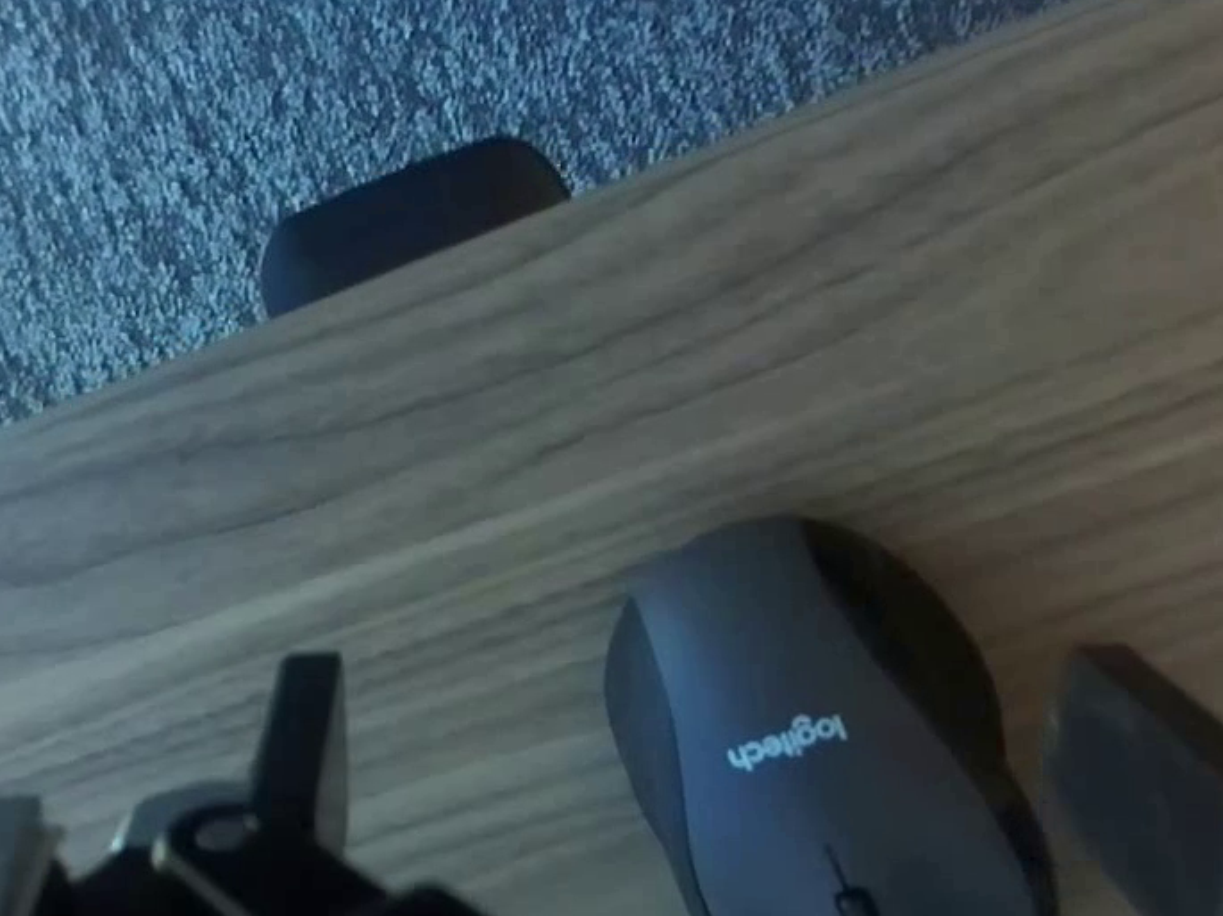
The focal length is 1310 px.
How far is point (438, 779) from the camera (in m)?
0.28
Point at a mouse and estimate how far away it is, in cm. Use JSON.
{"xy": [793, 775], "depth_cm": 22.6}
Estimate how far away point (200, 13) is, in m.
0.95
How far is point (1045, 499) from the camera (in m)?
0.24
